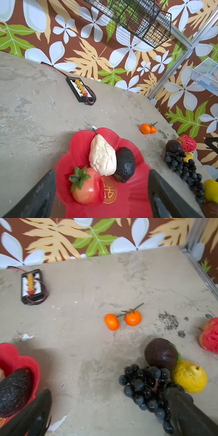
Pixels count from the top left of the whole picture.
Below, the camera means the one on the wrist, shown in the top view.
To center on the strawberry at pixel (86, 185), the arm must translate left.
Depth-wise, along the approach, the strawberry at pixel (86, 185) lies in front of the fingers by 76 mm.
